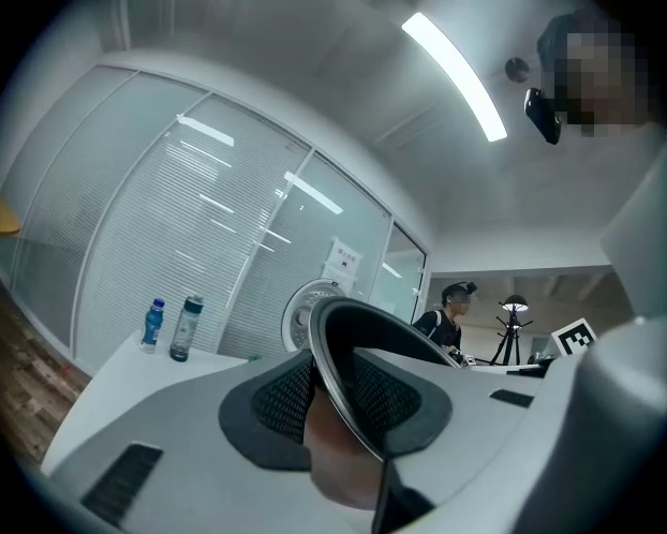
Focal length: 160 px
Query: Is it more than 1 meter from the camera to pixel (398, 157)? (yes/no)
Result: yes
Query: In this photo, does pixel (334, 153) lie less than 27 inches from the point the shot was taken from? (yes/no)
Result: no
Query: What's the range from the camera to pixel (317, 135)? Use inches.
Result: 51.8 inches
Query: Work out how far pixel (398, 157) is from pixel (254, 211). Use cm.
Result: 199.1 centimeters
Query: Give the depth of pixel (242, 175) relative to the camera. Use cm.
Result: 96.9 centimeters
